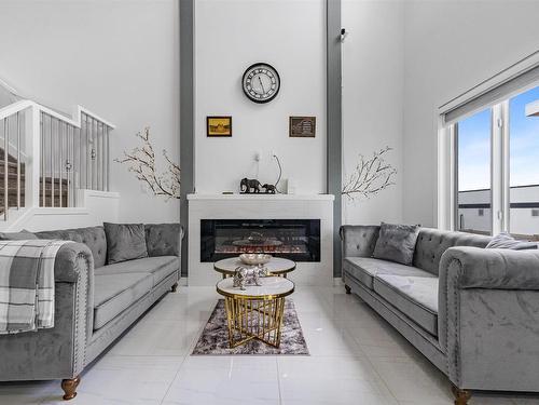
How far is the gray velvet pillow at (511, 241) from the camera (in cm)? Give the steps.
Edges: (488, 241), (538, 245)
Actual span: about 33.6 cm
Span in pixels = sqrt((538 - 488)^2 + (245 - 241)^2) = 50 px
Focal length: about 310 px
Distance = focal length * actual span / span in pixels = 310 * 33.6 / 50 = 208.3 cm
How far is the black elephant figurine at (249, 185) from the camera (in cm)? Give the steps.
Edges: (239, 185), (260, 185)
Actual span: about 27.4 cm
Span in pixels = 260 - 239 = 21 px
Distance = focal length * actual span / span in pixels = 310 * 27.4 / 21 = 404.5 cm
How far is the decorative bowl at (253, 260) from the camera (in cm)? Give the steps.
Edges: (239, 257), (271, 257)
Actual span: about 30.3 cm
Span in pixels = 271 - 239 = 32 px
Distance = focal length * actual span / span in pixels = 310 * 30.3 / 32 = 293.5 cm
